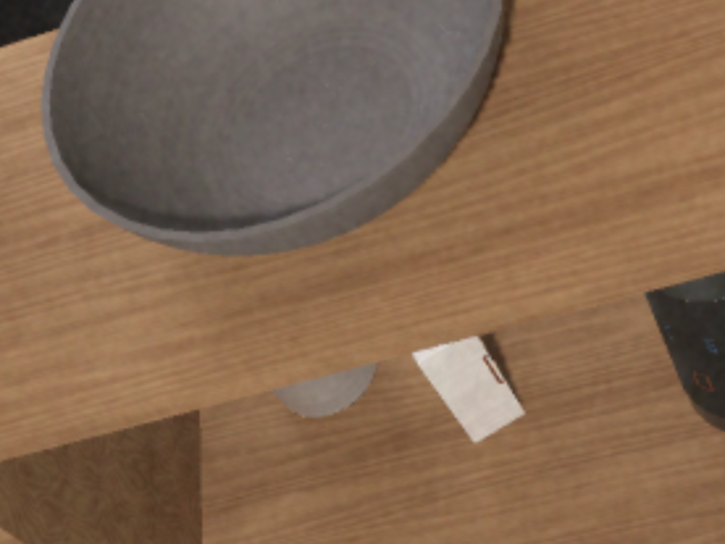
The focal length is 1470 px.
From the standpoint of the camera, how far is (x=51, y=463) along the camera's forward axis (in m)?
0.570

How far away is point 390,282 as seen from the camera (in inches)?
17.72

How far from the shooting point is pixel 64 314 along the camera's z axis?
49.2 centimetres

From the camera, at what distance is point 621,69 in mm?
460

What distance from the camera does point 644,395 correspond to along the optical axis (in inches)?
25.06

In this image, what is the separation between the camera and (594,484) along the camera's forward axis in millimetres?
623

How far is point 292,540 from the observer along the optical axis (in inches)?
26.14

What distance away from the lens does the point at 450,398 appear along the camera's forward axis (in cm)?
62.0
